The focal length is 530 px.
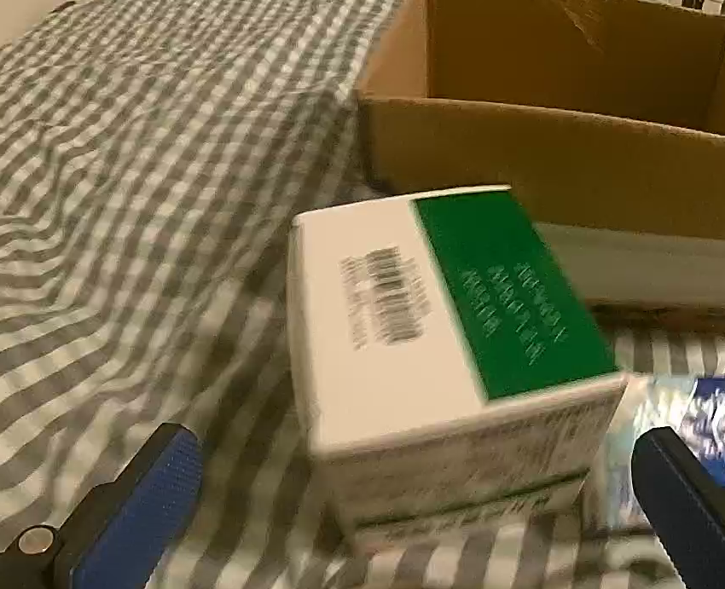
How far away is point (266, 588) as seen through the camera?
15.1cm

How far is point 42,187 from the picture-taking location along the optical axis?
1.025ft

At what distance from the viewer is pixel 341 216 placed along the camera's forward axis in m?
0.168

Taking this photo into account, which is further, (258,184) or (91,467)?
(258,184)

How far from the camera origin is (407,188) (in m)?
0.190

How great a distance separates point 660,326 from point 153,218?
0.275 m

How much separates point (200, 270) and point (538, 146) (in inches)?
6.85

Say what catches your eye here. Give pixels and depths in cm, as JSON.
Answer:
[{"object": "rumpled bed cover", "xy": [35, 209], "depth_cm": 30.5}, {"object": "small carton", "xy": [444, 328], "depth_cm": 13.0}, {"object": "soft packet", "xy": [700, 430], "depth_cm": 14.7}, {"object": "open cardboard box", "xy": [606, 158], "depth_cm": 16.2}]

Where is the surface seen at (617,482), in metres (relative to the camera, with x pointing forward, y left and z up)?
(0.144, -0.079, -0.060)

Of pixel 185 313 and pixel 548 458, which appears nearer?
pixel 548 458

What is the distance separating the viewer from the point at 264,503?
0.172m

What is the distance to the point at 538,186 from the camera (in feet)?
0.579

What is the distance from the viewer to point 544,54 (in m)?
0.305

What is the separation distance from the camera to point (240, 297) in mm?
231

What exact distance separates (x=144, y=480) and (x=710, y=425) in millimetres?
171

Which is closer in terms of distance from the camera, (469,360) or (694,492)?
(694,492)

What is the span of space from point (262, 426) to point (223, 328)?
0.049 meters

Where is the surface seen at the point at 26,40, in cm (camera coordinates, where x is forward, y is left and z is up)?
(47.0, 40.2, 28.9)
